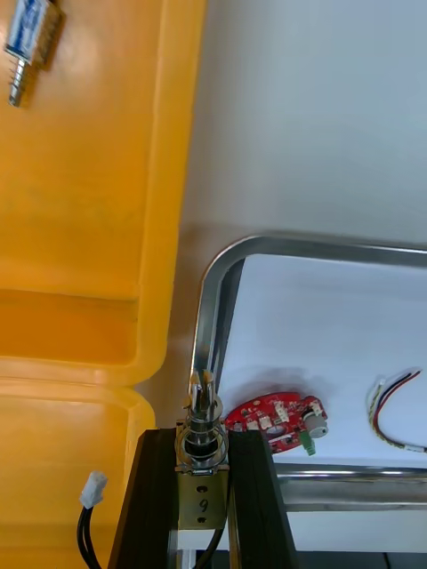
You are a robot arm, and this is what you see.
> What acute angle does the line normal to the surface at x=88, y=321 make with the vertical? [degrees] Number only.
89
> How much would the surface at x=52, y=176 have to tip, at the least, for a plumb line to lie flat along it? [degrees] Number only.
89
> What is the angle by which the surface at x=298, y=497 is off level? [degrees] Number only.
50
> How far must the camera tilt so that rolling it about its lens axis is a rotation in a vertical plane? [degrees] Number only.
65
